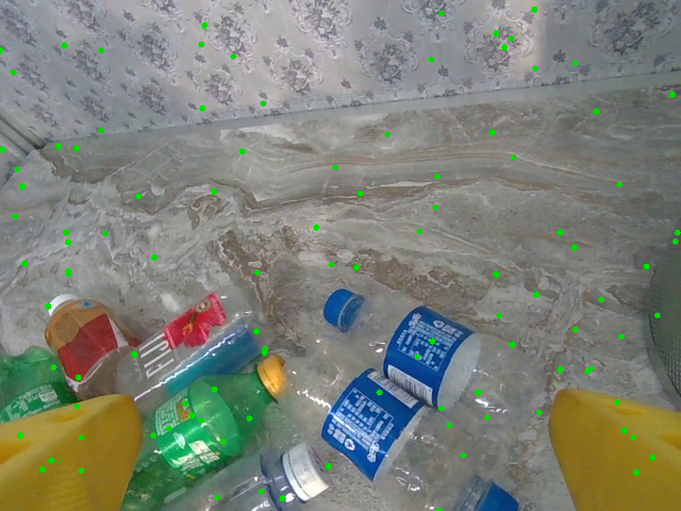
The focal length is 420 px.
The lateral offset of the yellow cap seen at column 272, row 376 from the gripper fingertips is five centimetres to the left.
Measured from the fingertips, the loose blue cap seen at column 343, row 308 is twenty-two centimetres away.
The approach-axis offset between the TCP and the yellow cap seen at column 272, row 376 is sixteen centimetres.
